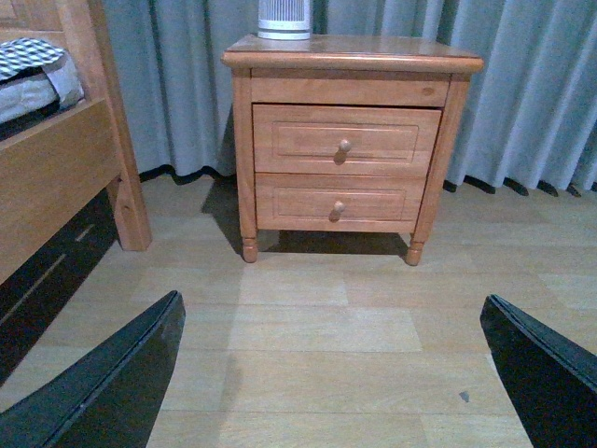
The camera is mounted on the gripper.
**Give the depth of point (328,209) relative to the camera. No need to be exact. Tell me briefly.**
The range from the camera to point (328,209) is 82 cm.

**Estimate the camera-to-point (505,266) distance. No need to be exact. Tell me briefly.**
The distance between the lens and point (505,266) is 96 cm.

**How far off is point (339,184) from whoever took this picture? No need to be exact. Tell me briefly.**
Seen from the camera, point (339,184) lies at a depth of 79 cm.

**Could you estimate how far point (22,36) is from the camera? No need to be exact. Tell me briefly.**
From the viewpoint of this photo, point (22,36) is 70 cm away.

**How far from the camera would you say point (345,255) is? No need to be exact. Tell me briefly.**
Seen from the camera, point (345,255) lies at a depth of 99 cm.

